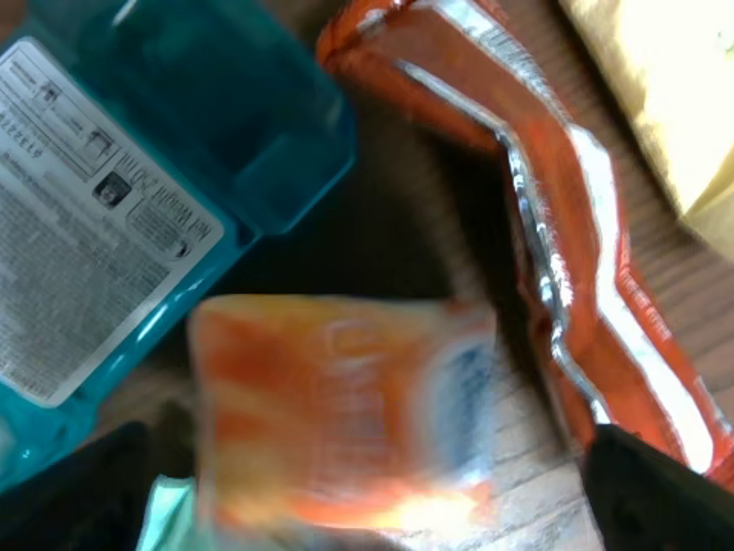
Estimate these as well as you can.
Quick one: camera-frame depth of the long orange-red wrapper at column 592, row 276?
That's 116 mm.
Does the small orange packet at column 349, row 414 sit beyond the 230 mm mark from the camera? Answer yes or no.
no
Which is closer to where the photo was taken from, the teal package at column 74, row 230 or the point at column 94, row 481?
the point at column 94, row 481
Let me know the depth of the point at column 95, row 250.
The point at column 95, row 250 sits about 103 mm away.
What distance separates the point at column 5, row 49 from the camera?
97 mm, roughly.
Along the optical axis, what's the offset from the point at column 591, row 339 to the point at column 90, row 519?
Something like -40 mm.
